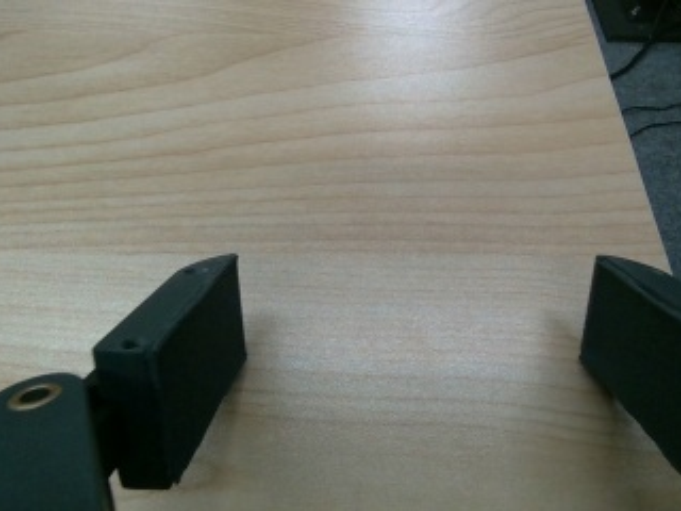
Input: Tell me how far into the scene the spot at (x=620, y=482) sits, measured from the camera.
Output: Around 8.6 centimetres
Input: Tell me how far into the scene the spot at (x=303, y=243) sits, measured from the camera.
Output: Around 11.7 centimetres
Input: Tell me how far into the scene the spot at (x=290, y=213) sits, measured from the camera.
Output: Around 12.2 centimetres
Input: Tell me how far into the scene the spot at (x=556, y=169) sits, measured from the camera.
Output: Around 12.3 centimetres
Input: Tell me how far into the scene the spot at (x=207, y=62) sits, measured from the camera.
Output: Around 15.2 centimetres
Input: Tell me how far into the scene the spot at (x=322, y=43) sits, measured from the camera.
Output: Around 15.3 centimetres
